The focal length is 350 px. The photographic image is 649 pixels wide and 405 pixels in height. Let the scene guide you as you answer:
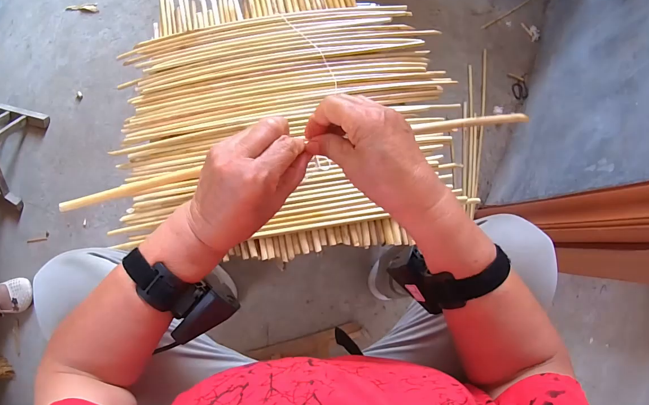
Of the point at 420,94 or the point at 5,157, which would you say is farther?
the point at 5,157

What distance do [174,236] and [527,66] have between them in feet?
3.421

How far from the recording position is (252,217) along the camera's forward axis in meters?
0.262

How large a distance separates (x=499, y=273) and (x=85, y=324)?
0.353 metres

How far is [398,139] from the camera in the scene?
0.798 ft

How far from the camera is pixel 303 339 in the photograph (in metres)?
0.739

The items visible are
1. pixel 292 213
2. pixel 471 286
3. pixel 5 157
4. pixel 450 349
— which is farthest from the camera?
pixel 5 157

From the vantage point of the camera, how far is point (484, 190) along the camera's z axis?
79.9cm

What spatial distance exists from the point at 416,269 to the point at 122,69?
34.40 inches

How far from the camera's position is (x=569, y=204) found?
0.468 meters

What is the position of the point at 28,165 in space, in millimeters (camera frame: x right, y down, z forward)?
(-835, -117, 716)

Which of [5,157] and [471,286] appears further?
[5,157]

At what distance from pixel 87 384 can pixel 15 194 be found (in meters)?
0.834

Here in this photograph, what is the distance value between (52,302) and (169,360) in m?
0.153

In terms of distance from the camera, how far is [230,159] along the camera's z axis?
0.793ft

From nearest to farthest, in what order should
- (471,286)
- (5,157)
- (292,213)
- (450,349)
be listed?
(471,286)
(450,349)
(292,213)
(5,157)

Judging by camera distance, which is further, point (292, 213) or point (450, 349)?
point (292, 213)

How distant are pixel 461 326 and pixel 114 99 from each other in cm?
89.8

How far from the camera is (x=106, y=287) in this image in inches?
9.88

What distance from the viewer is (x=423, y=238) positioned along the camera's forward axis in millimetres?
254

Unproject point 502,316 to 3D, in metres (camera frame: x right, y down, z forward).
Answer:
(0.149, 0.092, 0.248)

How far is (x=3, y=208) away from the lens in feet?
2.239

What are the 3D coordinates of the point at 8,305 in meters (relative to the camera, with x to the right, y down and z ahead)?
(-0.858, 0.278, 0.620)
